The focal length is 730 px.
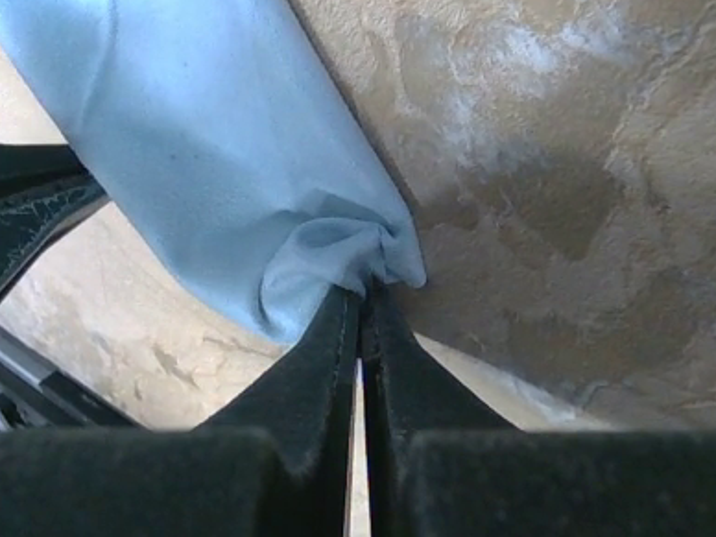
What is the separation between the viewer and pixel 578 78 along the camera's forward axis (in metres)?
0.09

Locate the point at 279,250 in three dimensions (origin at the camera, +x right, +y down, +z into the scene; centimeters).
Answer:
(-1.6, -0.4, 15.4)

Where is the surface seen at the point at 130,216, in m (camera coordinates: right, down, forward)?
(-0.057, -0.013, 0.181)

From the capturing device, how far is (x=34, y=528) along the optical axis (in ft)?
0.10

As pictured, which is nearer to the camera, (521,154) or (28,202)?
(521,154)

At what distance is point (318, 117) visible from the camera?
126 millimetres

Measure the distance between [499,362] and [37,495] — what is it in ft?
0.37

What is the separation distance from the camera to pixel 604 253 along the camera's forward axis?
0.347 ft

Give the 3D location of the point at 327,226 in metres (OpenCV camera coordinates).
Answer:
(-0.006, -0.008, 0.141)

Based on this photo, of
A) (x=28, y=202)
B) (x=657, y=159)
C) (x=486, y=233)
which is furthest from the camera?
(x=28, y=202)

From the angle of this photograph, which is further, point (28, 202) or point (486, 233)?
point (28, 202)

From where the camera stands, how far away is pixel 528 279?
0.12 metres

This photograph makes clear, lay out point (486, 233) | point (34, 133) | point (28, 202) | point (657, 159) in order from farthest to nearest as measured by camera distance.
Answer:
point (34, 133)
point (28, 202)
point (486, 233)
point (657, 159)

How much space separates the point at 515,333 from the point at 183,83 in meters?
0.08

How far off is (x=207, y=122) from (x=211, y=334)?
9.2 cm

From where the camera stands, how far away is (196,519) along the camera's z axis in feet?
0.11

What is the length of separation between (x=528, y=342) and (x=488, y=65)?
0.172ft

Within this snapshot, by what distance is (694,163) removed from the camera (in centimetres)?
8.8

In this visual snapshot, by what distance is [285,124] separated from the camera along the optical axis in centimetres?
13.3

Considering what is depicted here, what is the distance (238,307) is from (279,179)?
0.04 meters

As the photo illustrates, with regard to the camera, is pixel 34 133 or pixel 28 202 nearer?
pixel 28 202

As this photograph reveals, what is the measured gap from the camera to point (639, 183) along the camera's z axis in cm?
9.5

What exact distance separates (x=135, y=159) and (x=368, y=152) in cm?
6.7
